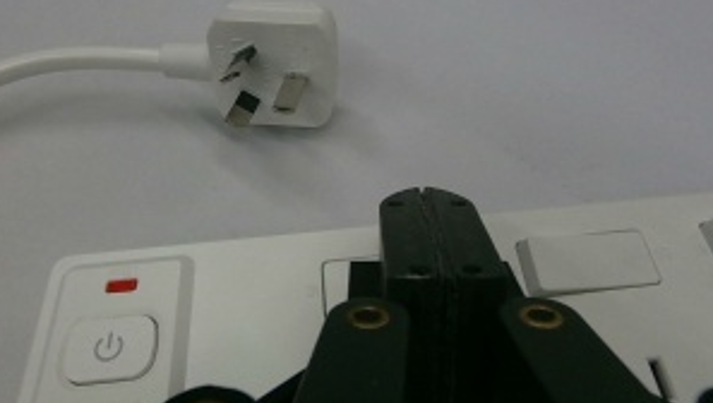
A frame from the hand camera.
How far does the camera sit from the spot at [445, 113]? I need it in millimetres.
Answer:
176 millimetres.
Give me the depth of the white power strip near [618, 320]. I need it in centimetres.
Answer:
I'd estimate 10.7 centimetres.
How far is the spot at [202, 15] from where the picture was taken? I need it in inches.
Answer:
It's about 8.3 inches away.
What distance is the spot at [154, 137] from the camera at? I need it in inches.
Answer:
It's 6.9 inches away.
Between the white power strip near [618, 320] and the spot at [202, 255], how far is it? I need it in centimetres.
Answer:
Around 9.2 centimetres, point to point.
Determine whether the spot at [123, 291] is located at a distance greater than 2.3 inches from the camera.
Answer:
Yes.
